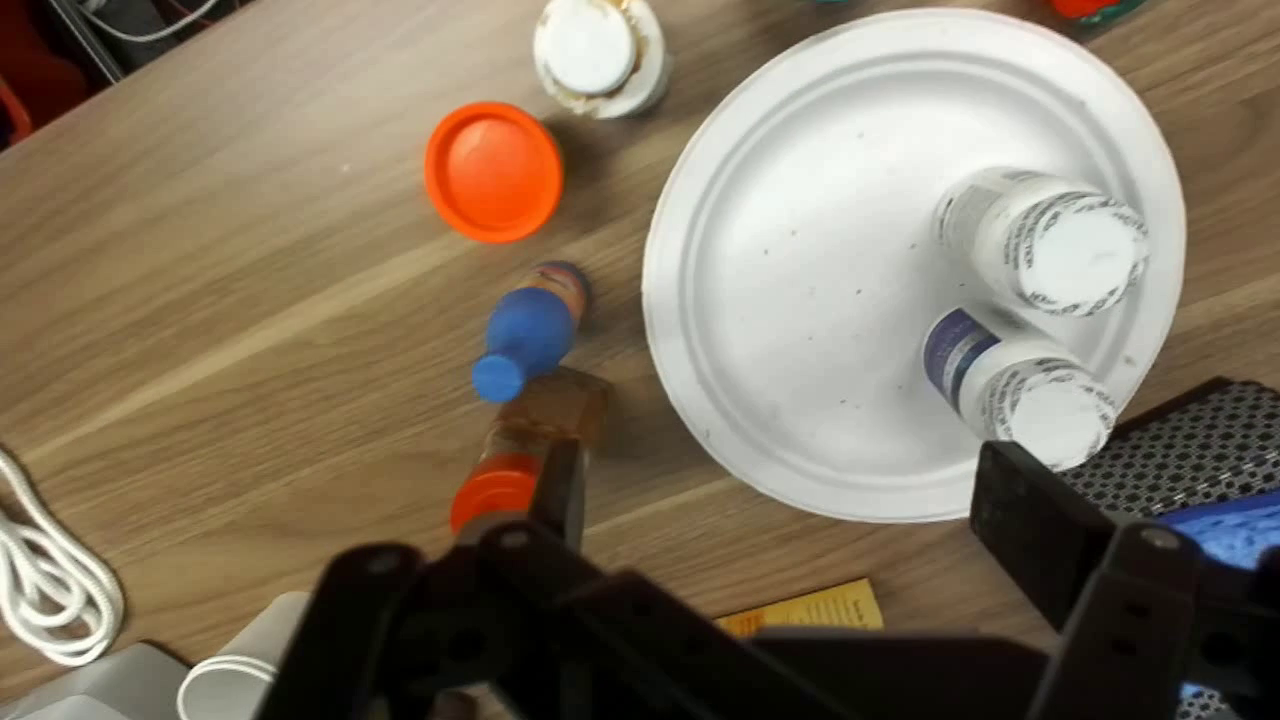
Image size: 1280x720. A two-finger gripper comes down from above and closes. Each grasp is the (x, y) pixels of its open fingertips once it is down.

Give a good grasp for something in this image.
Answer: [[478, 305], [572, 377]]

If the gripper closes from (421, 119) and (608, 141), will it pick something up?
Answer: Yes

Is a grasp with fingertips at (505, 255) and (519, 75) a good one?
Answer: No

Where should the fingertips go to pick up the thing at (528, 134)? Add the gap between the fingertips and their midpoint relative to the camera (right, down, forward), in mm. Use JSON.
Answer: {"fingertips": [[408, 167], [620, 176]], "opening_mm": 87, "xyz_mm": [-53, -78, 296]}

